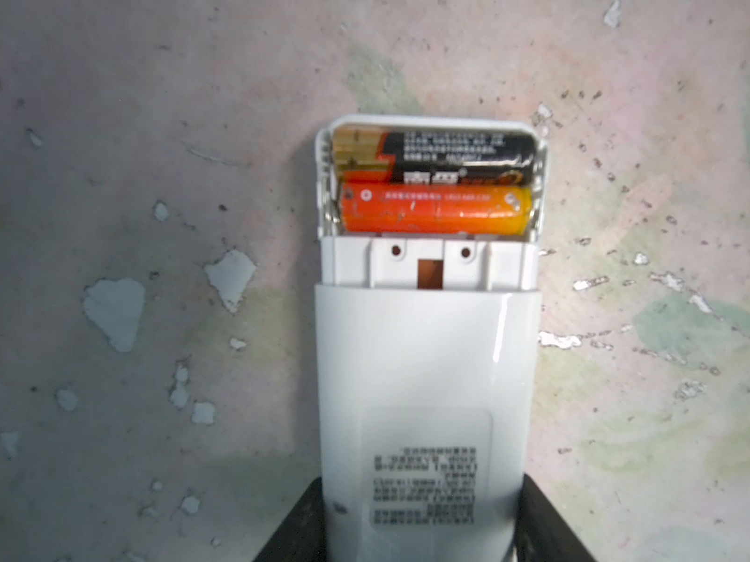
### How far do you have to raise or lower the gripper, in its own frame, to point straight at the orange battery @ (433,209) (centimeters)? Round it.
Up: 7 cm

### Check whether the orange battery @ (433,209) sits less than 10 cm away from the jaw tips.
Yes

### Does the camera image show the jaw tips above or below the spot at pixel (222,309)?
Below

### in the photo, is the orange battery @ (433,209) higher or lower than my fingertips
Higher

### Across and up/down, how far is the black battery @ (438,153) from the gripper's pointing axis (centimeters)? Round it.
Right: 1 cm; up: 8 cm

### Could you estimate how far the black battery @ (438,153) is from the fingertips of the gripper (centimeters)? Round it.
9 cm

